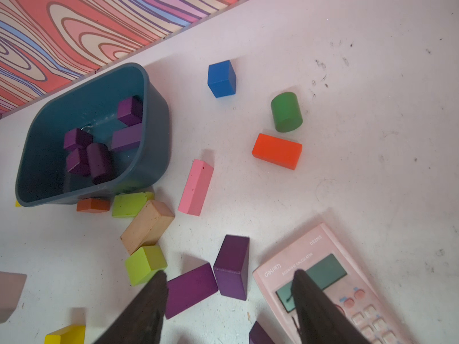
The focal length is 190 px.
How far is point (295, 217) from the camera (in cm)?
20.5
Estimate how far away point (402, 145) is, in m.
0.188
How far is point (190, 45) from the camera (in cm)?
33.5
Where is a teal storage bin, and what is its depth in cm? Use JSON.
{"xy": [86, 108], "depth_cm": 33.3}
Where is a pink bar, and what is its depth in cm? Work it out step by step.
Position in the image: (196, 187)
Opposite edges: (188, 213), (204, 162)
Apparent span = sqrt((204 - 188)^2 + (213 - 162)^2) = 53 px
True span ≈ 5.9 cm
Depth = focal length * true span / apparent span = 190 * 5.9 / 53 = 21.2 cm
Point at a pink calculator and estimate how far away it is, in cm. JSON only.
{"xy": [317, 253], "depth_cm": 17.4}
